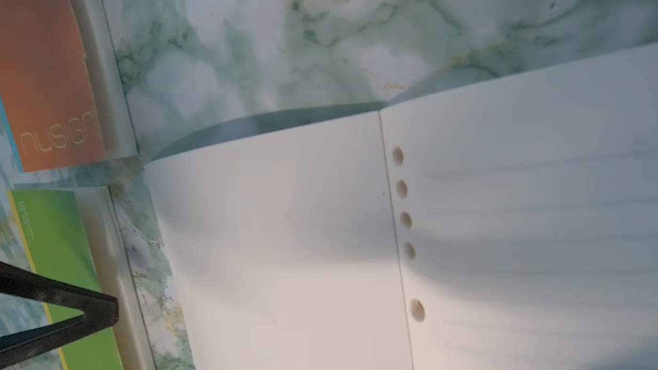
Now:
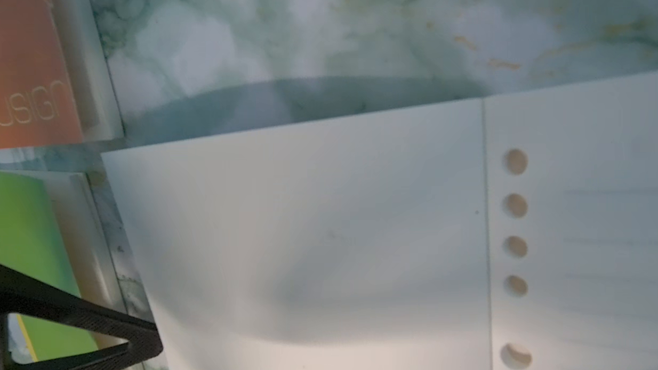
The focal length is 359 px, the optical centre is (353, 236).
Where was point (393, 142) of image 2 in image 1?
[325, 146]
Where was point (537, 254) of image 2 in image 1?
[421, 225]
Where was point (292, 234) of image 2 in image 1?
[260, 222]
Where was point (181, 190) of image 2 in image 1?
[179, 193]
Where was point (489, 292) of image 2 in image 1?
[398, 258]
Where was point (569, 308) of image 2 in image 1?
[453, 264]
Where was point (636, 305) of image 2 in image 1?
[496, 257]
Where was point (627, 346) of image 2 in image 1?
[495, 290]
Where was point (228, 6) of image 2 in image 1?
[212, 52]
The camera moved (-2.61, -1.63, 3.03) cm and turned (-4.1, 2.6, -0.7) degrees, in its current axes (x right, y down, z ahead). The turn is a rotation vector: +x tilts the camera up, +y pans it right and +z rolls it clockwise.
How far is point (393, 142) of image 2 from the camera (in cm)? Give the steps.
In image 1: (325, 146)
Lens distortion: small
Without the rotation = (325, 146) rotated by (4.1, -2.6, 0.7) degrees = (309, 117)
Parallax in x = 309 - 393 = -84 px
Pixels from centre = 309 - 353 = -44 px
Depth = (focal length * move right - pixels from centre * move ahead) / parallax = (359 * (-2.61) - (-44) * 3.03) / (-84) = (-936.99 - (-133.32)) / (-84) = -803.67 / (-84) = 9.6 cm
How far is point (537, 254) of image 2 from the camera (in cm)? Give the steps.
In image 1: (421, 225)
Lens distortion: small
Without the rotation = (421, 225) rotated by (4.1, -2.6, 0.7) degrees = (405, 200)
Parallax in x = 405 - 537 = -132 px
Pixels from centre = 405 - 353 = 52 px
Depth = (focal length * move right - pixels from centre * move ahead) / parallax = (359 * (-2.61) - 52 * 3.03) / (-132) = (-936.99 - 157.56) / (-132) = -1094.55 / (-132) = 8.3 cm
